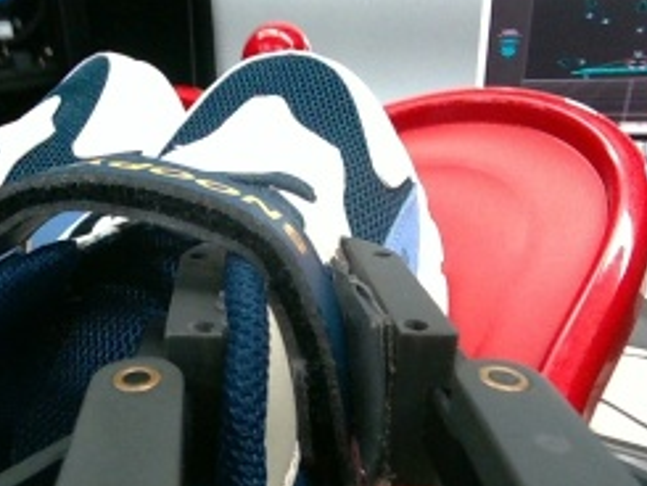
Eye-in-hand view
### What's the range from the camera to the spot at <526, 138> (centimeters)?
roughly 22.8 cm

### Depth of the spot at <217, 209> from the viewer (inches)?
roughly 3.3 in

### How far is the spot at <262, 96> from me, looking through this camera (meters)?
roughly 0.162 m

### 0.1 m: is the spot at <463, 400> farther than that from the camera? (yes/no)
no

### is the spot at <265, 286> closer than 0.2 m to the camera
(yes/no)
yes

